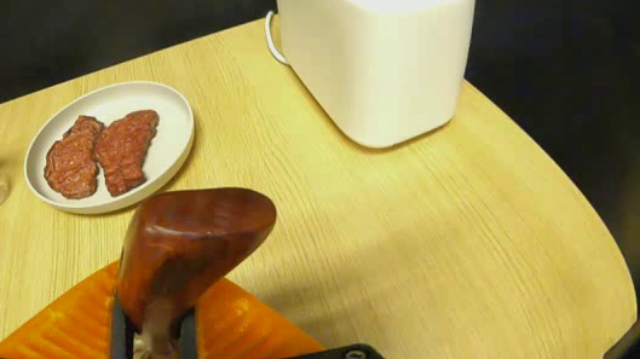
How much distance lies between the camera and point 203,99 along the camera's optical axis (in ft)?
1.45

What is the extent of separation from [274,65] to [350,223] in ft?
0.88

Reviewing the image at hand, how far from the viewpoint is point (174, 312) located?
10.0cm

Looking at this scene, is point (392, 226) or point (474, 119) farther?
point (474, 119)

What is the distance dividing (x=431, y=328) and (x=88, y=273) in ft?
0.93

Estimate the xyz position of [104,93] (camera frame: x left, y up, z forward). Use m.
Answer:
(0.263, 0.117, 0.415)

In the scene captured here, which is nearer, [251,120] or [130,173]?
[130,173]

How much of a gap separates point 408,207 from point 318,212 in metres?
0.08

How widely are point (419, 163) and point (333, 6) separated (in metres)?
0.18

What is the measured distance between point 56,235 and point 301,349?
323mm

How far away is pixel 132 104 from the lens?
421mm

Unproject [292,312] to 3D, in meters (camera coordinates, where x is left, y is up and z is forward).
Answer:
(0.011, -0.110, 0.275)

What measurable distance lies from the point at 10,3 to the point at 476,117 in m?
0.68

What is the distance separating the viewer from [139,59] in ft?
1.68

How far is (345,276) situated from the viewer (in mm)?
295

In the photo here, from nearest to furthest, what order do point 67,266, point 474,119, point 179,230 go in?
point 179,230, point 67,266, point 474,119

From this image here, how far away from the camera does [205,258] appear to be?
0.08m

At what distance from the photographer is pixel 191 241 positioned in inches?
3.10

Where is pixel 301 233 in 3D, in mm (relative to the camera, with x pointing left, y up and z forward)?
(12, -50, 322)

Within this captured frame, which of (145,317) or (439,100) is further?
(439,100)

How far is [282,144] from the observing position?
390 mm

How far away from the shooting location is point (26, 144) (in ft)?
1.29

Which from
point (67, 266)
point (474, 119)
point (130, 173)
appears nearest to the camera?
point (67, 266)
